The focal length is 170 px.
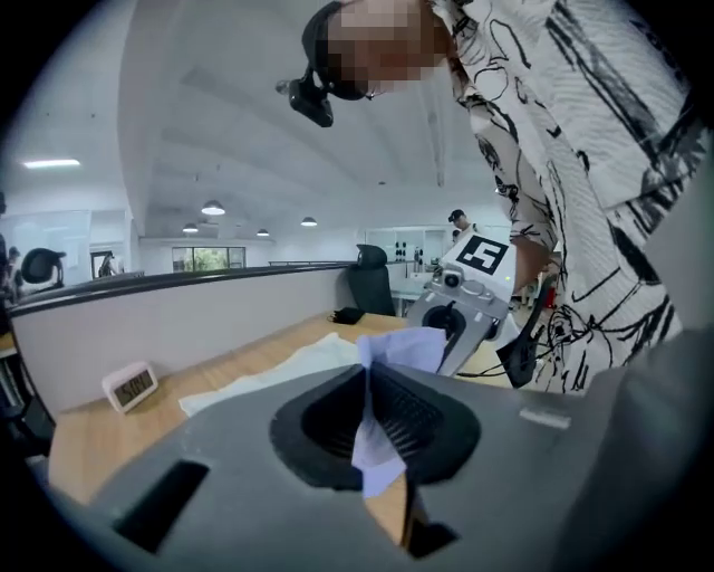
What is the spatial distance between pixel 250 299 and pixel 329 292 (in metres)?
0.477

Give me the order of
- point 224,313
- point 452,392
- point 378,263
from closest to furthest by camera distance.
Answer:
point 452,392 → point 224,313 → point 378,263

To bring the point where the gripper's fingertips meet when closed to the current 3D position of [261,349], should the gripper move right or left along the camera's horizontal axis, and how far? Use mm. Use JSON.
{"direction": "left", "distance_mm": 348}

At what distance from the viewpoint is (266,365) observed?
0.411 metres

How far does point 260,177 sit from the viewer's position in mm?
3650

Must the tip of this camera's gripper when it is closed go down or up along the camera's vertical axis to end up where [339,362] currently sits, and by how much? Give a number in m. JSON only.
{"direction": "down", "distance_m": 0.149}

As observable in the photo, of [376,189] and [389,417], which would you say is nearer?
[389,417]

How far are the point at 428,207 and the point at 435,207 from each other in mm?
200

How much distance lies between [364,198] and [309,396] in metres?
5.785

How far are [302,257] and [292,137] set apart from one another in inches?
158.29

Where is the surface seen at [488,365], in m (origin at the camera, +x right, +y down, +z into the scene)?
(0.355, 0.238, 0.386)

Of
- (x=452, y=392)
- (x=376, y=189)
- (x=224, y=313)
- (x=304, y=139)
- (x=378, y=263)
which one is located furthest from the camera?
(x=376, y=189)

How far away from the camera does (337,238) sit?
5701 millimetres

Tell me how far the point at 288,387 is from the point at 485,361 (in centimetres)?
55.2

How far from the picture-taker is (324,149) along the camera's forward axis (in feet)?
10.241

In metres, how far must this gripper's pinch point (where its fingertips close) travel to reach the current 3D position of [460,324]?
0.113

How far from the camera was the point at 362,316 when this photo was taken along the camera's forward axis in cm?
84.1

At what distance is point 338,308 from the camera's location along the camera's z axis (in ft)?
3.459

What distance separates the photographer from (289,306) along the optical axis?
0.695 metres

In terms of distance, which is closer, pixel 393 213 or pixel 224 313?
pixel 224 313

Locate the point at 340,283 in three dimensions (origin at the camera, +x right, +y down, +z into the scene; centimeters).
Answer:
(-14.2, 0.6, 106.3)

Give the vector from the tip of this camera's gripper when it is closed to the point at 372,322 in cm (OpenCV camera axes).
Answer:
(3.4, 13.4, 66.4)

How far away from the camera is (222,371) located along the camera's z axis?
35.0 centimetres

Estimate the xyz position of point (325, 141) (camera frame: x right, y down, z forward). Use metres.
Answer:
(-0.794, -2.951, 2.877)

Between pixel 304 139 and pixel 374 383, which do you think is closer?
pixel 374 383

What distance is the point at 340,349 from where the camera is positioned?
1.611 feet

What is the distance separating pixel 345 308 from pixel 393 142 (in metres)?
3.819
